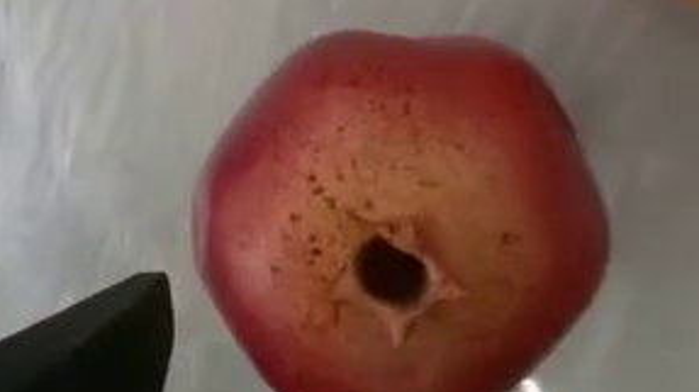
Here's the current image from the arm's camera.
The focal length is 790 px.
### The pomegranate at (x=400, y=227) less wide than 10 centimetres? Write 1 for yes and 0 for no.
1

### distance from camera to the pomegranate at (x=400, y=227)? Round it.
About 12 centimetres

